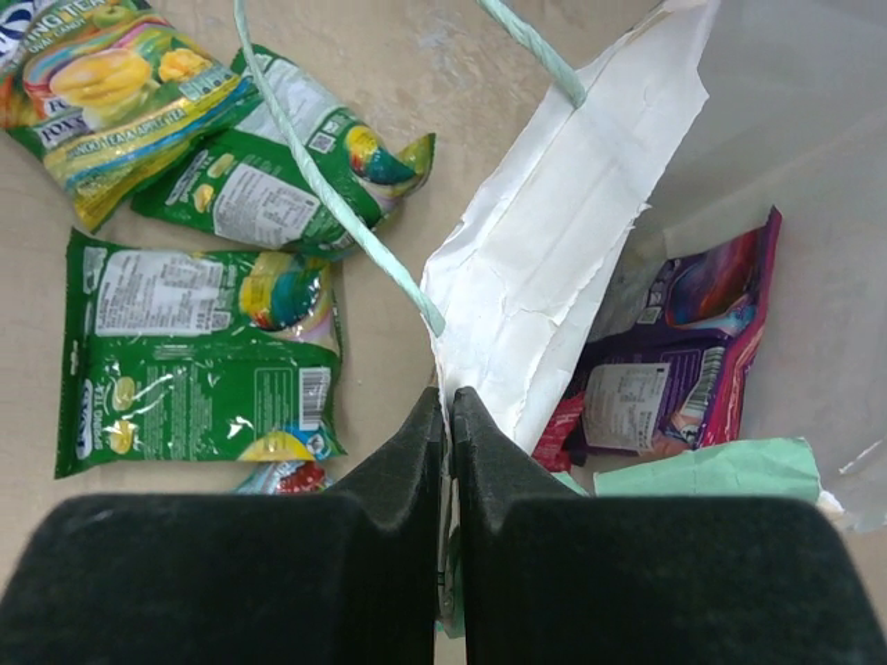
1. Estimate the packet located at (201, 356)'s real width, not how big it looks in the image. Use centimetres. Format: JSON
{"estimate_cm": 14.9}
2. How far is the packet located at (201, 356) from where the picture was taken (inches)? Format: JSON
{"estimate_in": 12.1}
